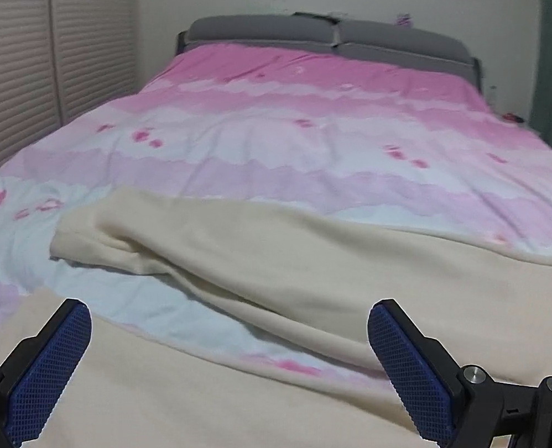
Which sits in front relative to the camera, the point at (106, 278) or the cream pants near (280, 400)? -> cream pants near (280, 400)
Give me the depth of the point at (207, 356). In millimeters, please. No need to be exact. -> 329
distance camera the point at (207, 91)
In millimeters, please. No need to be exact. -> 1190
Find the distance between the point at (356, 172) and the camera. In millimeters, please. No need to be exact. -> 627
